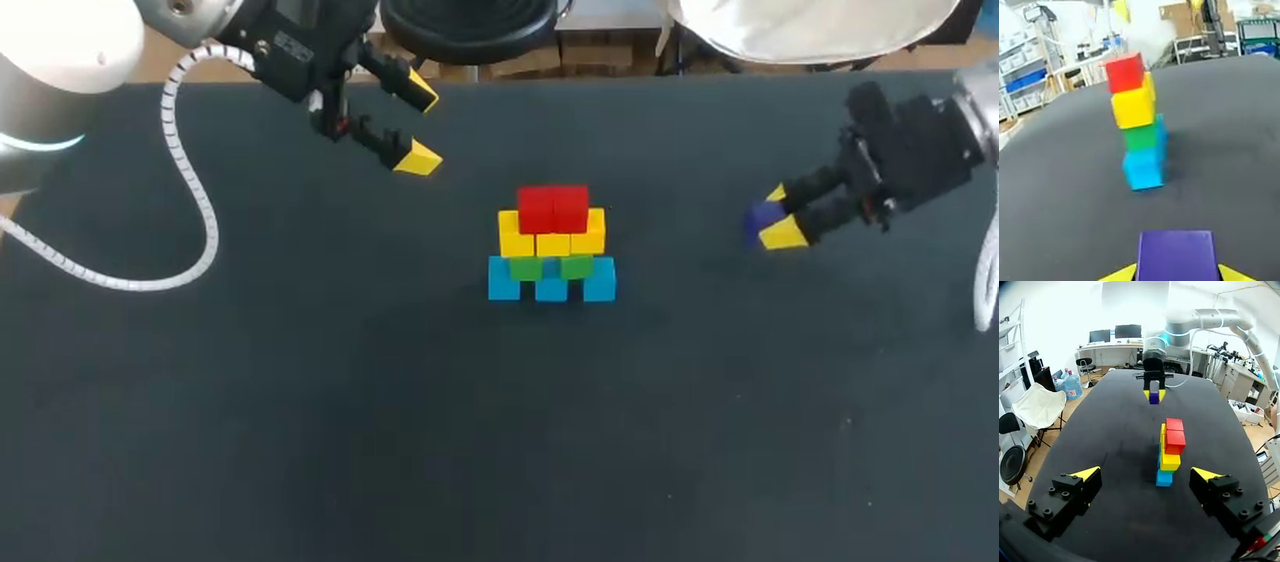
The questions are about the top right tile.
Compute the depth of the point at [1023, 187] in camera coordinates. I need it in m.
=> Its depth is about 0.320 meters.
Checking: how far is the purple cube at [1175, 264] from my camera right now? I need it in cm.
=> Somewhere near 9.0 centimeters.
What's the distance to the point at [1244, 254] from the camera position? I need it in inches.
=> It's 5.8 inches away.
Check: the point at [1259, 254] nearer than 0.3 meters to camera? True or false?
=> true
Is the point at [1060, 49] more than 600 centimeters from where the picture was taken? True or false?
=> false
